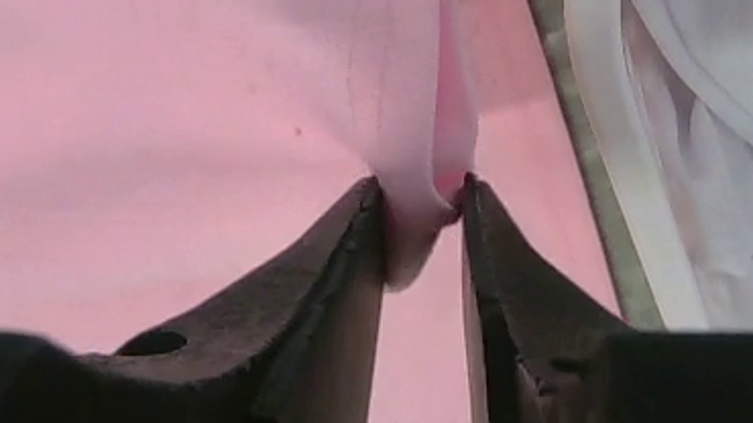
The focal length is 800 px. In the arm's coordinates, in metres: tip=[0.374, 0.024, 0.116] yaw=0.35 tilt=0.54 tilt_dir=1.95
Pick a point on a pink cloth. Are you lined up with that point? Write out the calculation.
Pink cloth: at (74, 98)
Spot straight below the gripper: (422, 187)
Gap right in the picture: about -0.107 m
Gap up in the picture: about -0.009 m, after correcting for the viewing angle (in raw pixels, the point is above the landing spot)
Picture right, in the arm's axes = (cos(yaw), sin(yaw)) = (cos(0.35), sin(0.35)) = (0.939, 0.343)
Picture up, in the arm's axes = (-sin(yaw), cos(yaw)) = (-0.343, 0.939)
Move = gap right * picture right + gap up * picture up = -0.107 * (0.939, 0.343) + (-0.009) * (-0.343, 0.939) = (-0.097, -0.045) m
Target = tip + move = (0.374, 0.024) + (-0.097, -0.045) = (0.277, -0.021) m
Distance to move = sqrt((-0.097)^2 + (-0.045)^2) = 0.107 m
Lined up (within 0.02 m)? 0.107 >= 0.02, so no
